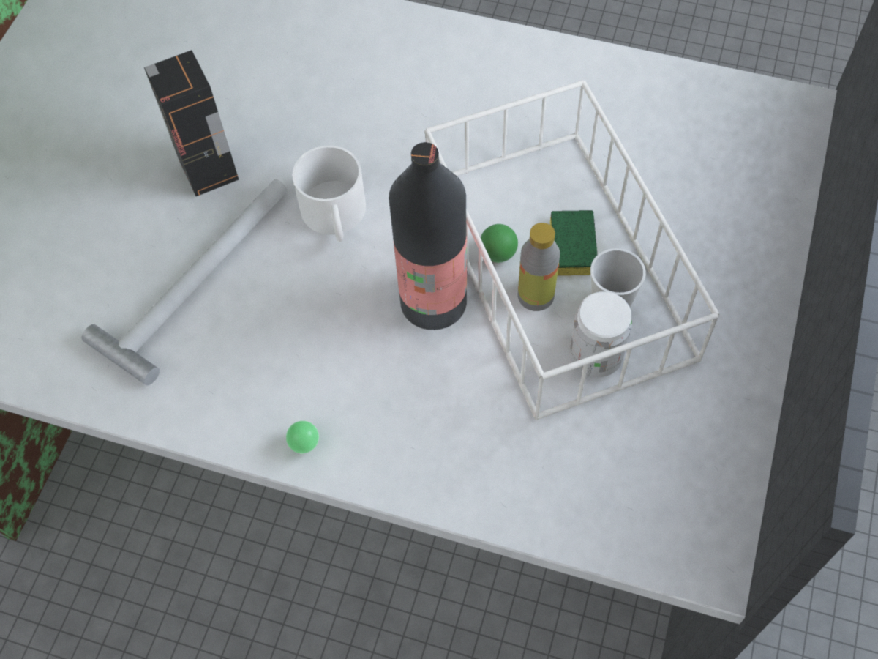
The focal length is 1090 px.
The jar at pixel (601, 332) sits 1.29 m from the camera.
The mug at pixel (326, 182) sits 1.53 m from the camera.
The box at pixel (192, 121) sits 1.41 m from the camera.
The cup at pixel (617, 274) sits 1.41 m from the camera.
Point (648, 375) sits 1.37 m from the camera.
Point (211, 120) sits 1.42 m from the camera.
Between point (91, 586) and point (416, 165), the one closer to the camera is point (416, 165).
